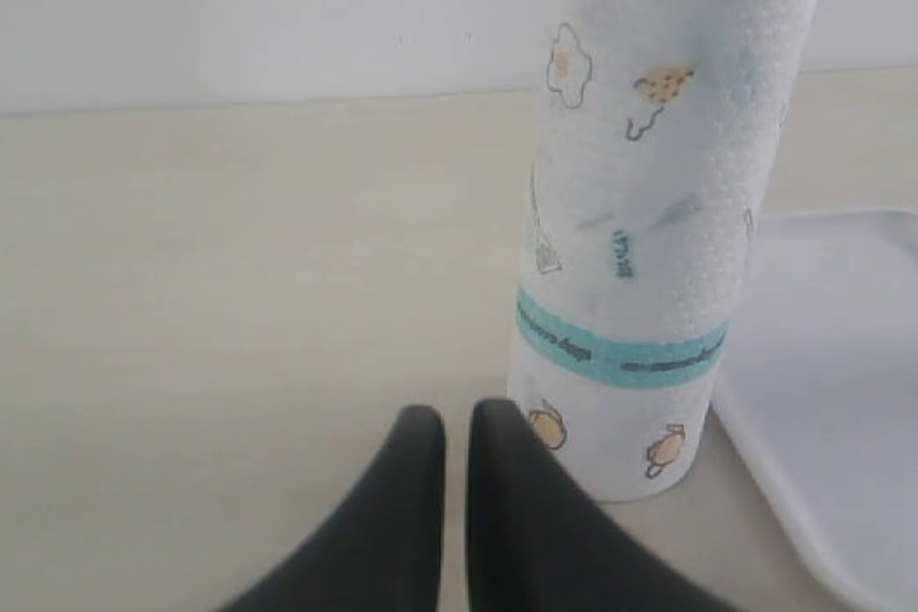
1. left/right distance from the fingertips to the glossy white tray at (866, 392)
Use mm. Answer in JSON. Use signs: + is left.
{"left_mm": -185}
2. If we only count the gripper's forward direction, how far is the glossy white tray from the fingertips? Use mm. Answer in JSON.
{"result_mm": 248}
